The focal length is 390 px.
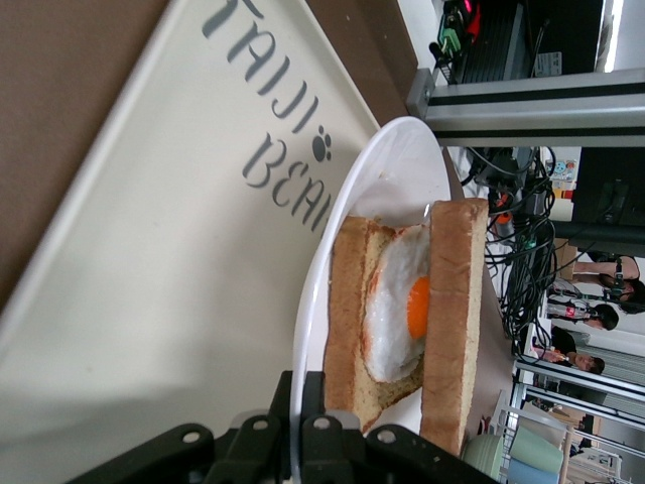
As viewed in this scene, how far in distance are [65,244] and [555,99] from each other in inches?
12.50

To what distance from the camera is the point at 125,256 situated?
0.133 meters

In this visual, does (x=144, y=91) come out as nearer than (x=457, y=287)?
Yes

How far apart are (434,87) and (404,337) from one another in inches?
9.16

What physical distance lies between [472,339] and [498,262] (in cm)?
55.6

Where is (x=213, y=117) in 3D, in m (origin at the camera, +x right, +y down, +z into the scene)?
(-0.045, -0.052, 0.156)

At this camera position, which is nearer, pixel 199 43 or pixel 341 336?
pixel 199 43

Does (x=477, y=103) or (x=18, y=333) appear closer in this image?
(x=18, y=333)

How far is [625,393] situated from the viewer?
1.125 m

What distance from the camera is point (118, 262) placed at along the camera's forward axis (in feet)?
0.429

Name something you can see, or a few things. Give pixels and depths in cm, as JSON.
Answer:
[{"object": "fried egg", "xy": [403, 314], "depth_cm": 20.5}]

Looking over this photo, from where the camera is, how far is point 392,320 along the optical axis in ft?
0.653

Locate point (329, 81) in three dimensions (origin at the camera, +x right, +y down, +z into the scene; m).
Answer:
(0.002, -0.091, 0.214)

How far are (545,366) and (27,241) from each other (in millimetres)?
1435

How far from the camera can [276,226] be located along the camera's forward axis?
0.646 ft

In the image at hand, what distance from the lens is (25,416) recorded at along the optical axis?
0.370 feet

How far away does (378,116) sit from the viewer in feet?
0.919

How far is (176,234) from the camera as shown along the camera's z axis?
0.489 ft
